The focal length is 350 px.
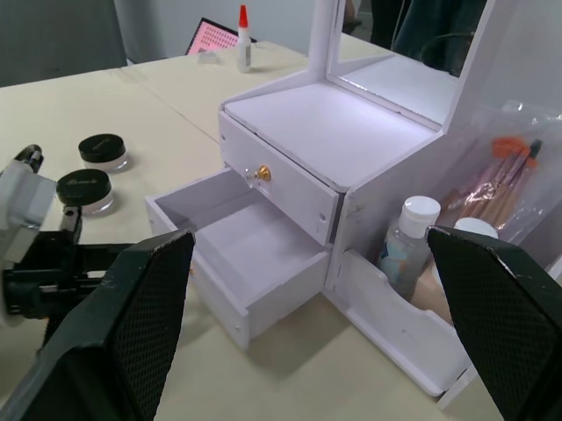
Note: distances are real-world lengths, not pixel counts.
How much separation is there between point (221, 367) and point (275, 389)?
4.3cm

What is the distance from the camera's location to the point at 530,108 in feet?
0.976

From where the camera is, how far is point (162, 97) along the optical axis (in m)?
0.609

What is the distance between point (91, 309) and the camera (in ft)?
0.201

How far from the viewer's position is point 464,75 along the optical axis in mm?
242

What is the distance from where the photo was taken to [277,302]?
25.7cm

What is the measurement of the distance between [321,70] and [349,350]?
0.279m

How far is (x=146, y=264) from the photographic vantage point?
0.071 meters

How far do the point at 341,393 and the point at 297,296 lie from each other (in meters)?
0.075

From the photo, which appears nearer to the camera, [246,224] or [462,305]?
[462,305]

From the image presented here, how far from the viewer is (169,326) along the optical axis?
0.260ft

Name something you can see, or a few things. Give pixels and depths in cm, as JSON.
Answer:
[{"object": "bottles", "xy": [406, 245], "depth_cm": 24.2}]

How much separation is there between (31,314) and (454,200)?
12.26 inches

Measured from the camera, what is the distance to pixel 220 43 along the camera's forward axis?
3.826 ft

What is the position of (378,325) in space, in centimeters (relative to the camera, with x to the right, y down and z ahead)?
(7.5, 9.3, 26.9)

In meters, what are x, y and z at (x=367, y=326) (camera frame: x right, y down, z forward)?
(0.069, 0.097, 0.278)

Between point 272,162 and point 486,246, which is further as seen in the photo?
point 272,162

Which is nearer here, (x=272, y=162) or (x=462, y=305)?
(x=462, y=305)
